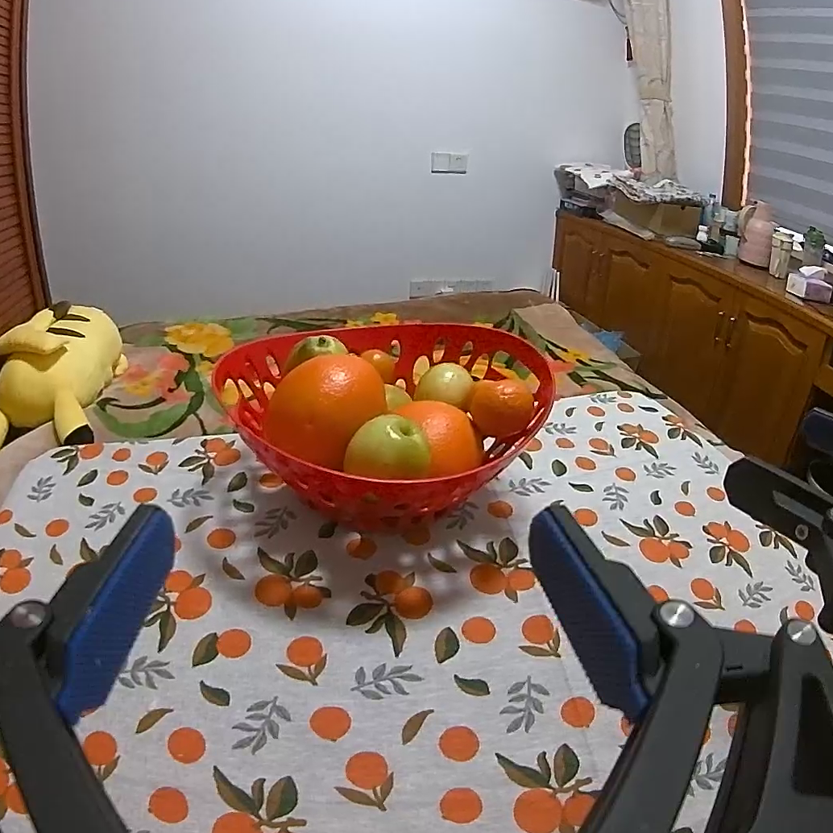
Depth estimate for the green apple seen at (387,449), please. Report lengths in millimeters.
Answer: Approximately 278 millimeters
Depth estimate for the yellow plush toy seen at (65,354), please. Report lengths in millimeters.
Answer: Approximately 889 millimeters
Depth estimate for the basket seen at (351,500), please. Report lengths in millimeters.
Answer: Approximately 287 millimeters
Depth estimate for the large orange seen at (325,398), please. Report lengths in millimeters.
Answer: Approximately 313 millimeters
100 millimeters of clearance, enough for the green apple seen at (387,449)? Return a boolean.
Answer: True
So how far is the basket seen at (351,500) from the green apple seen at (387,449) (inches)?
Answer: Approximately 1.5 inches
